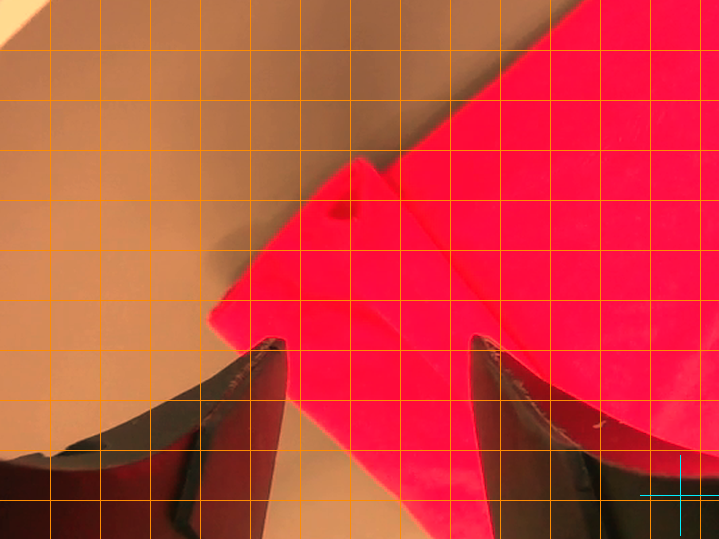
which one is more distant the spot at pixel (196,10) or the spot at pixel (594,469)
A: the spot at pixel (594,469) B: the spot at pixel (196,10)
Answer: B: the spot at pixel (196,10)
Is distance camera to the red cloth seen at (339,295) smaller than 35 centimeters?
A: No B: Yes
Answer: B: Yes
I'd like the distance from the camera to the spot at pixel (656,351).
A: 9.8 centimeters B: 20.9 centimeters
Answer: B: 20.9 centimeters
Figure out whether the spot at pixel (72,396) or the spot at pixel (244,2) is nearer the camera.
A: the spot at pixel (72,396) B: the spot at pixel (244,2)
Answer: B: the spot at pixel (244,2)
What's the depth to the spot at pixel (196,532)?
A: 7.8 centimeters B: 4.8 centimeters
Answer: A: 7.8 centimeters
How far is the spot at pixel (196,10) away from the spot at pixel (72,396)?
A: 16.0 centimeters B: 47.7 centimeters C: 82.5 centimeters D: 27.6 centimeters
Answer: A: 16.0 centimeters
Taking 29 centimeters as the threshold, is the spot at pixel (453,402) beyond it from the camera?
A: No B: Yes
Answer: A: No
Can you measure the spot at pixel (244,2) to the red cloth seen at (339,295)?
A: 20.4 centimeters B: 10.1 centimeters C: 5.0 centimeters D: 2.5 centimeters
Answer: B: 10.1 centimeters
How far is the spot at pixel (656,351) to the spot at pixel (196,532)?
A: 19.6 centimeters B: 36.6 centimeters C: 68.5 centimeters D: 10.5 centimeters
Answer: A: 19.6 centimeters
